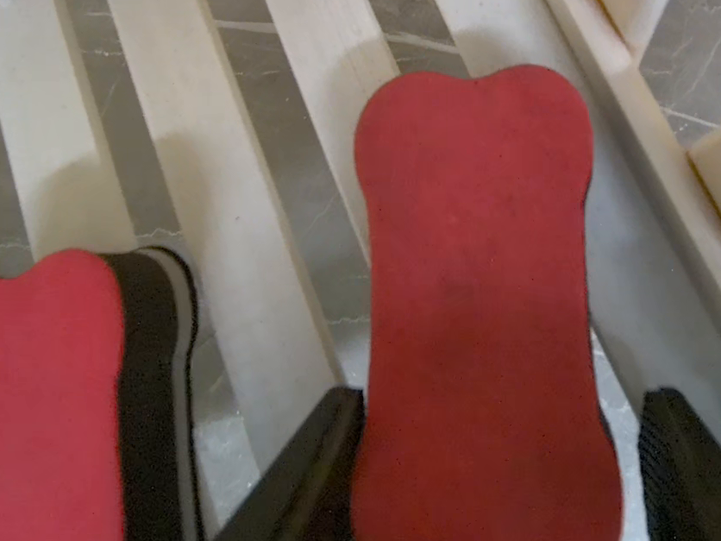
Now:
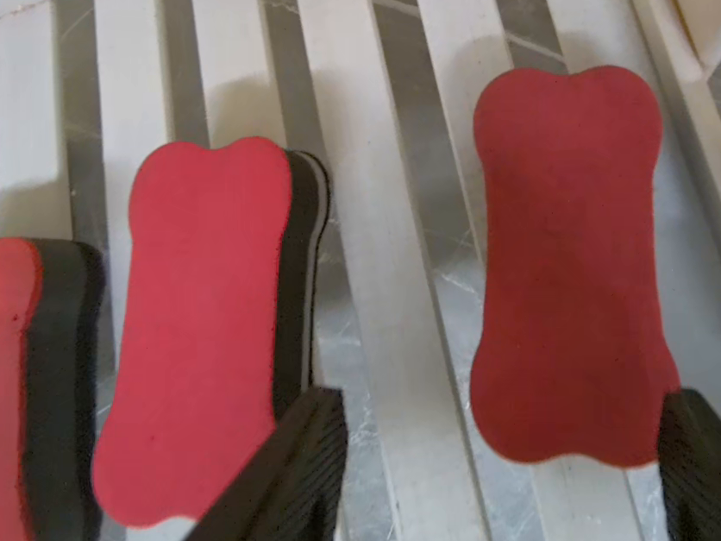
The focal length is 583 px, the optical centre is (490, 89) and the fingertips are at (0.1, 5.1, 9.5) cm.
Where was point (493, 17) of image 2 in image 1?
[367, 19]
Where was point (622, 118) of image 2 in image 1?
[543, 130]
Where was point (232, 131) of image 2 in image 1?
[55, 239]
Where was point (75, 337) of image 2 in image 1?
out of view
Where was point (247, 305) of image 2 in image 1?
[79, 487]
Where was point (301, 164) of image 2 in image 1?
[145, 267]
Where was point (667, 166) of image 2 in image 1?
[605, 177]
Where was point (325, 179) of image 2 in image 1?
[186, 277]
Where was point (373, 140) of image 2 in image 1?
[243, 213]
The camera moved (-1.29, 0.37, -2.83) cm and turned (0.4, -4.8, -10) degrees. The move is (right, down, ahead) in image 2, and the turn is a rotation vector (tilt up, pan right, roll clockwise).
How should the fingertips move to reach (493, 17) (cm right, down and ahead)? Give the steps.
In image 1: (367, 19)
Lens distortion: small
Corrected for the turn = (367, 19) rotated by (-0.4, 4.8, 10) degrees = (430, 8)
Shift in x = 430 - 493 = -63 px
Pixels from centre = 430 - 490 = -60 px
Depth = (focal length * move right - pixels from centre * move ahead) / shift = (583 * (-1.29) - (-60) * (-2.83)) / (-63) = (-752.07 - 169.8) / (-63) = -921.87 / (-63) = 14.6 cm
Right of the camera = (x - centre x) * depth / focal length = (493 - 490) * 14.6 / 583 = 0.1 cm
Down from the camera = (y - centre y) * depth / focal length = (17 - 89) * 14.6 / 583 = -1.8 cm
Offset = (right, down, depth) - fingertips = (0.1, -1.8, 14.6) - (0.1, 5.1, 9.5) = (0.0, -6.9, 5.1) cm
If I closed now, would that point be between the fingertips? no
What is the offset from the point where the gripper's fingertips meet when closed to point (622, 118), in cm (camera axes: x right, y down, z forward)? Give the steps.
In image 1: (543, 130)
Lens distortion: small
Corrected for the turn = (543, 130) rotated by (-0.4, 4.8, 10) degrees = (584, 147)
Shift in x = 584 - 622 = -38 px
Pixels from centre = 584 - 490 = 94 px
Depth = (focal length * move right - pixels from centre * move ahead) / shift = (583 * (-1.29) - 94 * (-2.83)) / (-38) = (-752.07 - (-266.02)) / (-38) = -486.05 / (-38) = 12.8 cm
Right of the camera = (x - centre x) * depth / focal length = (622 - 490) * 12.8 / 583 = 2.9 cm
Down from the camera = (y - centre y) * depth / focal length = (118 - 89) * 12.8 / 583 = 0.6 cm
Offset = (right, down, depth) - fingertips = (2.9, 0.6, 12.8) - (0.1, 5.1, 9.5) = (2.8, -4.5, 3.3) cm
If I closed now, would that point be between the fingertips? no
